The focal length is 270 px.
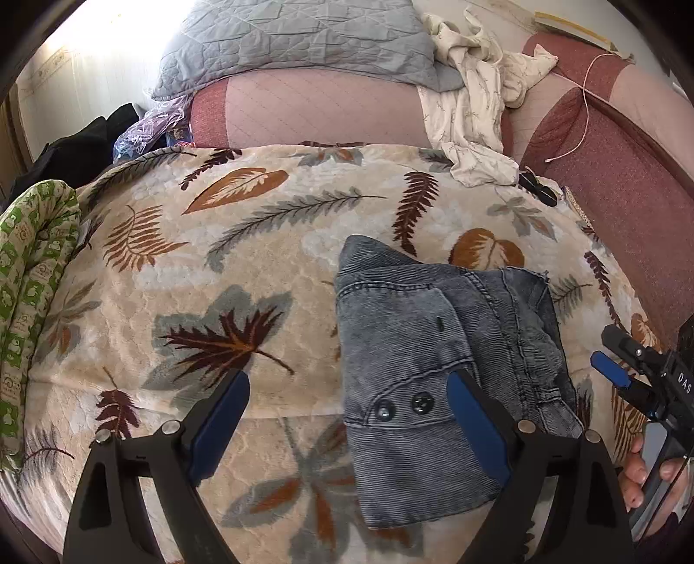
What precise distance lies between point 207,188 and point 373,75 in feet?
1.317

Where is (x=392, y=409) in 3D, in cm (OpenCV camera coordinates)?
(2.9, 6.9, 15.4)

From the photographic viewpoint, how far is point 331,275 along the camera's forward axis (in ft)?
0.931

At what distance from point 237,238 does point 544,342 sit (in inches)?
14.05

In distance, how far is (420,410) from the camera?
0.147 m

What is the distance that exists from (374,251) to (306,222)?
135 mm

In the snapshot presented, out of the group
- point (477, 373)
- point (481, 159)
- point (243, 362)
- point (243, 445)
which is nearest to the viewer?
point (477, 373)

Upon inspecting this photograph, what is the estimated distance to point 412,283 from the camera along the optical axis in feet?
0.707

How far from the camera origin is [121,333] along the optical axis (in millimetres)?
211

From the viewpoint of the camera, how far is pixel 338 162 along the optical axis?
0.436 meters

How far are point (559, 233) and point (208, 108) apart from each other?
2.471ft

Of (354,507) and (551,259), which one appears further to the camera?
(551,259)

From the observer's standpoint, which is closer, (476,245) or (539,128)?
(476,245)

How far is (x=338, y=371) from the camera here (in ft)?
0.724

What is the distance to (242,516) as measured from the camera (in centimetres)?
13.8

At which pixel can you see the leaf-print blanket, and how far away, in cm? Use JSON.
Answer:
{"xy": [243, 269], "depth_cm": 27.8}

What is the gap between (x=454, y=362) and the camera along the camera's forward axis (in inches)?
6.00

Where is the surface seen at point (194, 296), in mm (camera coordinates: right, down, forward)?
(-162, -3, 252)
